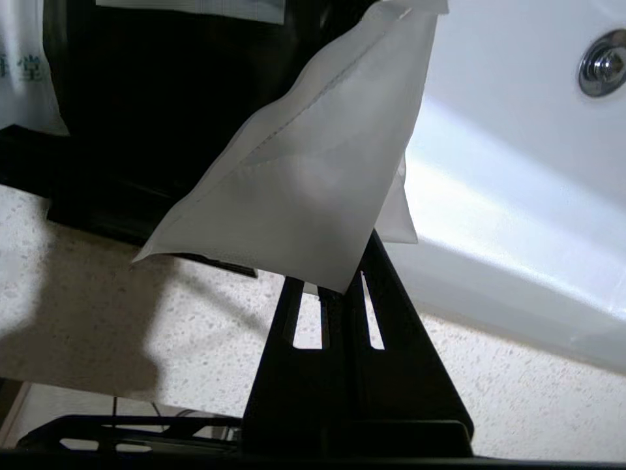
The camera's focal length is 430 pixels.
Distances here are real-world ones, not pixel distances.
Query: dist the spot at <613, 59> to the spot at <610, 284>? Roughly is fine.
Result: ~26 centimetres.
Query: Does the spot at <598, 362> fall at a range of less than 30 centimetres from the camera?
Result: No.
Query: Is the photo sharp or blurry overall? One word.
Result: Sharp
Query: Give an estimate of the distance between the spot at <542, 64> and the sink drain located at <608, 62>. Roughly is fine.
Result: ~7 centimetres.
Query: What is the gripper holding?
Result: It is holding a white, pouch-like packet.
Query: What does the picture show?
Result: A black gripper holds a white packet above a speckled countertop, beside a white sink and a black container.
Query: Depth of the sink drain located at <608, 62> from the viewer? Roughly is fine.
Result: ~40 centimetres.
